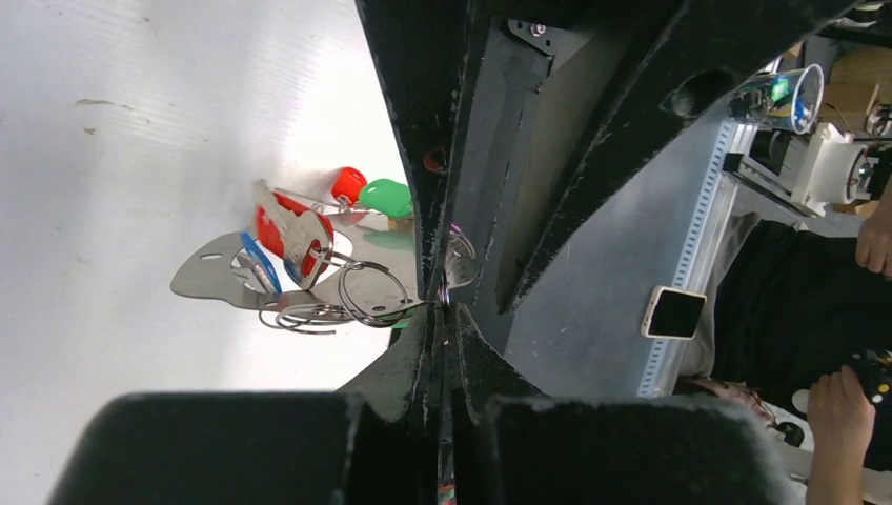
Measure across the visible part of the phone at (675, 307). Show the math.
Real size ≈ 7.9 cm
Opposite edges: (668, 338), (679, 290)
Apparent size = √((679 - 668)² + (338 - 290)²) = 49 px
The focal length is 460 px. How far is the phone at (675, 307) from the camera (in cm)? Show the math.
Depth = focal length · real size / apparent size = 460 · 7.9 / 49 = 74.2 cm
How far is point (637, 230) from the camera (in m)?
0.615
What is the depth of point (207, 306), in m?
0.323
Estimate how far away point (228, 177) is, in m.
0.310
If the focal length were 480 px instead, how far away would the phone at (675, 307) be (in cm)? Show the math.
Depth = focal length · real size / apparent size = 480 · 7.9 / 49 = 77.4 cm
